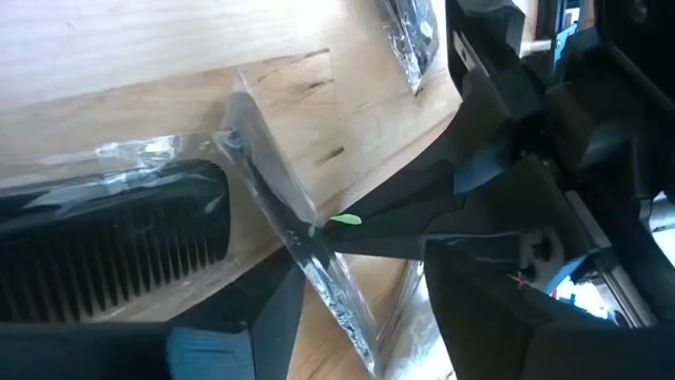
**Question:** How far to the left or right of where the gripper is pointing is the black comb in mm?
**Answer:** 55 mm to the left.

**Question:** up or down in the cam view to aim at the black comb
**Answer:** Up.

